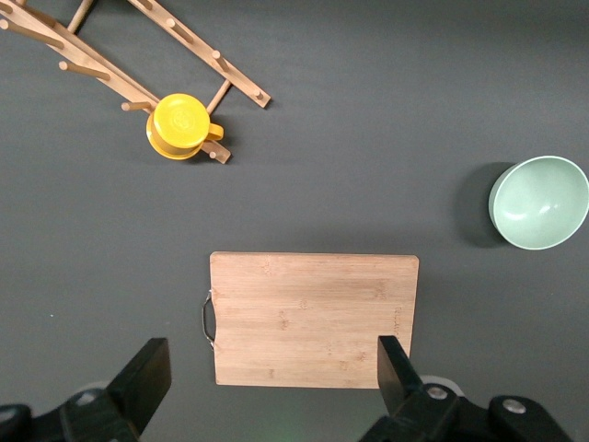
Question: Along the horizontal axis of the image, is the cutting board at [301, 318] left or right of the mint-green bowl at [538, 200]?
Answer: left

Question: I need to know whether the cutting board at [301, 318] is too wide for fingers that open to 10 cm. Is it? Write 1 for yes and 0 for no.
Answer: 1

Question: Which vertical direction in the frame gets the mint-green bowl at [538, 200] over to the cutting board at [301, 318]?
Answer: down

